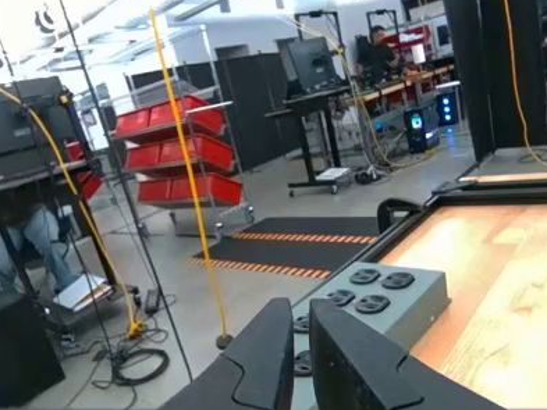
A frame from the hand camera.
**Question:** How far should I advance the hand so its fingertips are level with the grey power strip at pixel <418, 305> (centimetres)?
**Answer:** 27.7 cm

**Question:** How much left-right adjustment before the fingers are lined up with the grey power strip at pixel <418, 305> (centimetres)?
**Answer:** 12.9 cm to the right

